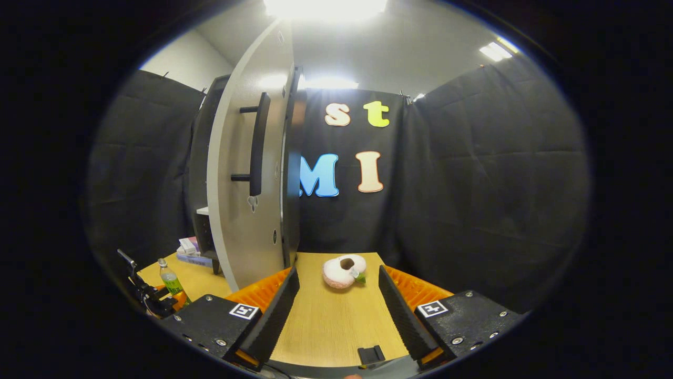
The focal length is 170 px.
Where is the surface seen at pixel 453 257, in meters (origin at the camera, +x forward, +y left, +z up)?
(0.596, -0.535, -0.337)

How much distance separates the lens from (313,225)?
3.261 feet

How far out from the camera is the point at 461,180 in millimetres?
620

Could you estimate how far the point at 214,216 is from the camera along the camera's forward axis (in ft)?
0.45

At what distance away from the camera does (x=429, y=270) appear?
69.7 cm

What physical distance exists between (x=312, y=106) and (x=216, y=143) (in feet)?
3.50

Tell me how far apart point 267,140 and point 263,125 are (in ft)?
0.46

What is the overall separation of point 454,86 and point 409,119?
1.371 feet

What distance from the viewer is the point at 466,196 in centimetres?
59.1

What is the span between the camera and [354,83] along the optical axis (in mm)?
2016

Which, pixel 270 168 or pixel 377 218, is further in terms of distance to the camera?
pixel 377 218

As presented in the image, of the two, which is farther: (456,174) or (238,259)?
(456,174)

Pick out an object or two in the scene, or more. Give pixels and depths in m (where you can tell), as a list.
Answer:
- pink plush toy [344,271]: 0.578 m
- wooden table [331,326]
- open grey cabinet door [247,173]

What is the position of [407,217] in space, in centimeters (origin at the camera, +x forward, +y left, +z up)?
(92.3, -40.6, -15.7)

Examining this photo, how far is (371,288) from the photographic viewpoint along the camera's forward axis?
56.0 cm

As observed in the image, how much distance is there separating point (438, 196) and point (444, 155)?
0.779 ft

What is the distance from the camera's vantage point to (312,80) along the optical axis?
1938mm

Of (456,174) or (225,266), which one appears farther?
(456,174)
